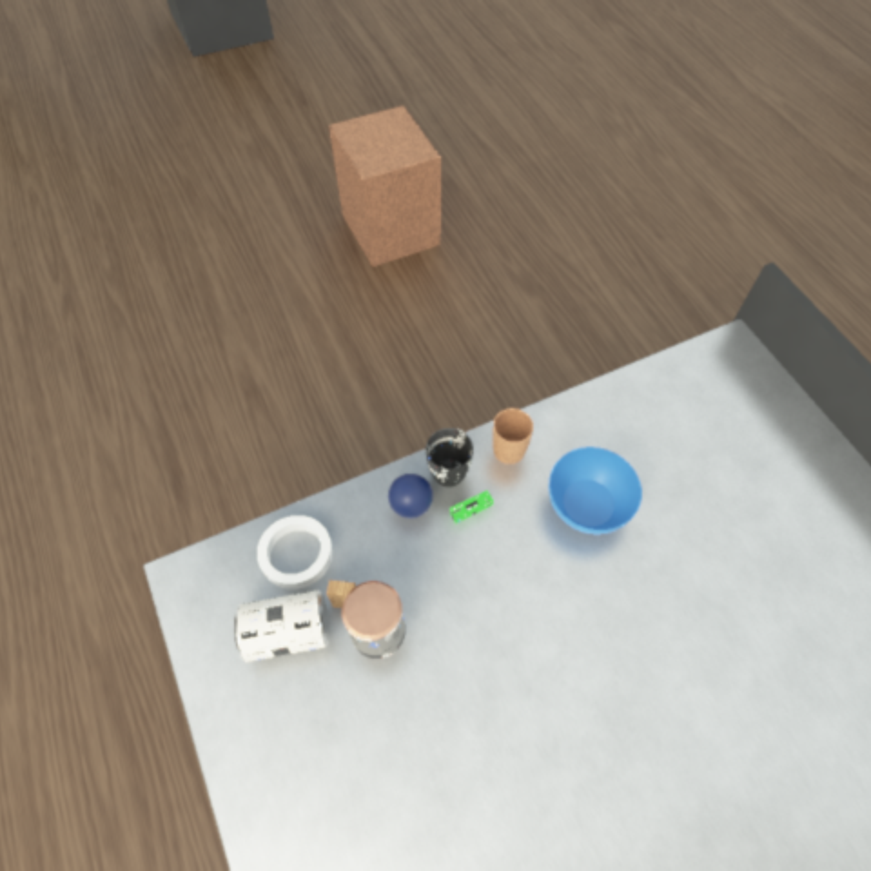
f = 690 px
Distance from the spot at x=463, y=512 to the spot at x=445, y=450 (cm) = 10.6
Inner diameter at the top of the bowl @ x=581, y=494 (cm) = 13.4
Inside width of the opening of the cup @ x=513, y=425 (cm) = 5.7
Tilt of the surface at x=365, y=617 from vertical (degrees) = 90
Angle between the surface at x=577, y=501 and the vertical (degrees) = 90
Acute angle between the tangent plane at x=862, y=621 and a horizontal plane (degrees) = 0
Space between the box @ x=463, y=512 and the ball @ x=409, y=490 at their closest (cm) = 2.8
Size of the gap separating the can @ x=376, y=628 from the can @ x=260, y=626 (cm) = 2.8
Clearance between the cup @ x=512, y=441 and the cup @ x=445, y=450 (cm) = 4.0
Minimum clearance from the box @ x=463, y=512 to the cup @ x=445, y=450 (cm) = 3.0
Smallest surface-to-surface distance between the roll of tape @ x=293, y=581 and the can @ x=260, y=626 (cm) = 2.4
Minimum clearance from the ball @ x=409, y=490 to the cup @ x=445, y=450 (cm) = 1.3
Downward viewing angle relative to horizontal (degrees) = 59
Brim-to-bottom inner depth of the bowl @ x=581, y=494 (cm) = 5.2
